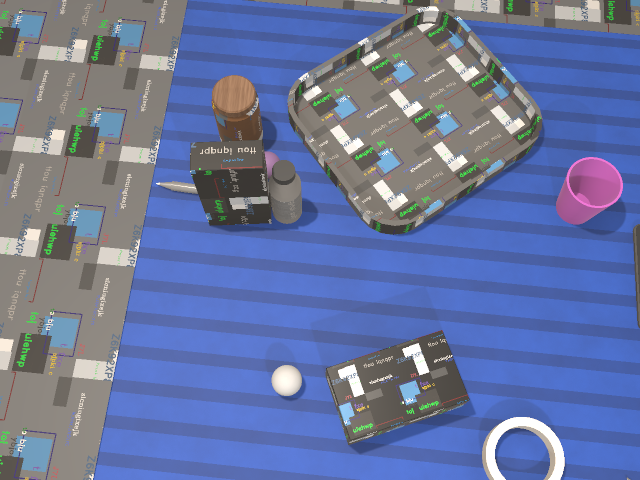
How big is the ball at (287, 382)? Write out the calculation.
Physical size ≈ 3.8 cm
Edge pixels: (287, 365), (287, 395)
Size in the image = 395 - 365 = 30 px
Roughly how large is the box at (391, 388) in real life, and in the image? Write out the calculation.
Physical size ≈ 15.9 cm
Edge pixels: (336, 406), (456, 367)
Size in the image = √((456 - 336)² + (406 - 367)²) = 126 px
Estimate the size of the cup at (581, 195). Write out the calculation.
Physical size ≈ 9.9 cm
Edge pixels: (560, 216), (612, 165)
Size in the image = √((612 - 560)² + (216 - 165)²) = 73 px
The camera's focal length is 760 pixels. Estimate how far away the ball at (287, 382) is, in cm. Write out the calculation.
Distance from the camera = focal length · physical size / size in the image = 760 · 3.8 / 30 = 96.3 cm
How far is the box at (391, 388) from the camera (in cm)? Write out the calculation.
Distance from the camera = focal length · physical size / size in the image = 760 · 15.9 / 126 = 95.9 cm
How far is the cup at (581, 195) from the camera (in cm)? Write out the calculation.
Distance from the camera = focal length · physical size / size in the image = 760 · 9.9 / 73 = 103.1 cm
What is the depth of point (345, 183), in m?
1.076
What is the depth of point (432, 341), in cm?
97.3
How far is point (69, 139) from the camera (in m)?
2.002
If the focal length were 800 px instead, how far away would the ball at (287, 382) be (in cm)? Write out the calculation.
Distance from the camera = focal length · physical size / size in the image = 800 · 3.8 / 30 = 101.3 cm
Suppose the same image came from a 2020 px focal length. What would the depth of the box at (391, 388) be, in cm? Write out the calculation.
Distance from the camera = focal length · physical size / size in the image = 2020 · 15.9 / 126 = 254.9 cm
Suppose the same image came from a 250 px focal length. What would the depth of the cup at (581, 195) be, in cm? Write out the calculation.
Distance from the camera = focal length · physical size / size in the image = 250 · 9.9 / 73 = 33.9 cm
